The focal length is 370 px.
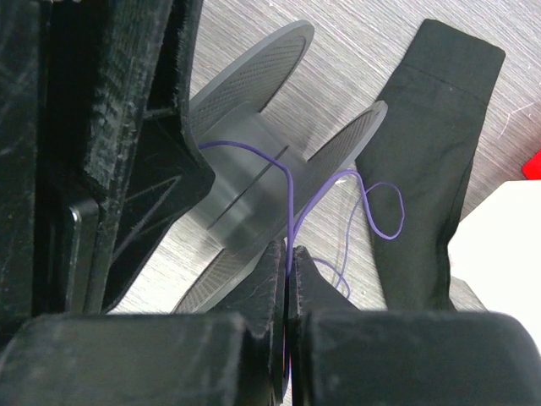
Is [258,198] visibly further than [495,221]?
No

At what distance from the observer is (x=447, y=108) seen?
1.125 ft

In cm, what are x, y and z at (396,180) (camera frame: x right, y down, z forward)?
(12.1, -2.1, 34.1)

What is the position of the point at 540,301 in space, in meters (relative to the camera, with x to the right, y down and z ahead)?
(0.292, 0.107, 0.371)

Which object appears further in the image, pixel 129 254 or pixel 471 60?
pixel 471 60

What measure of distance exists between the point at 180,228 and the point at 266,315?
0.281 m

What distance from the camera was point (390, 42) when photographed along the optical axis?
351 millimetres

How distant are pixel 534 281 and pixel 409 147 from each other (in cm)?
20.5

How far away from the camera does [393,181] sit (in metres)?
0.341

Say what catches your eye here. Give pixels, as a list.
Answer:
- wire [290,212]

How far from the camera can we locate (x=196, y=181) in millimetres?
139

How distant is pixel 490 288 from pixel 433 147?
161 mm

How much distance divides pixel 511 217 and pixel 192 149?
0.283 meters

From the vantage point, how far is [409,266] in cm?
33.2

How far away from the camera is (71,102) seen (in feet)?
0.224

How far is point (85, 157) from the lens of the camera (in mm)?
73

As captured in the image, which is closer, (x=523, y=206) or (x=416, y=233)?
(x=523, y=206)

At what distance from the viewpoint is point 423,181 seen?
34.0 cm
